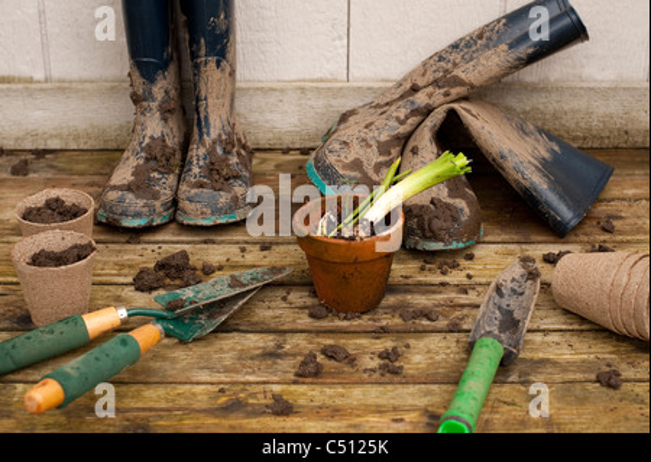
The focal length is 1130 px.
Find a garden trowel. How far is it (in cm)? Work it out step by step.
Position in the image: (149, 335)
Opposite edges: (25, 404), (285, 268)
Span in the image = √((285 - 25)² + (404 - 268)²) = 293 px
Real span ≈ 26.4 cm
Depth = focal length × real span / span in the image = 1130 × 26.4 / 293 = 101.8 cm
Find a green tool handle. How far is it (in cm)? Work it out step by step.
Position in the image: (91, 370)
Opposite edges: (26, 407), (161, 330)
Span in the image = √((161 - 26)² + (407 - 330)²) = 155 px
Real span ≈ 13.3 cm
Depth = focal length × real span / span in the image = 1130 × 13.3 / 155 = 97.0 cm
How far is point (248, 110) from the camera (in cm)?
152.6
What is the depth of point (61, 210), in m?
1.19
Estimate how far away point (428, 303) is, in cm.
116.8
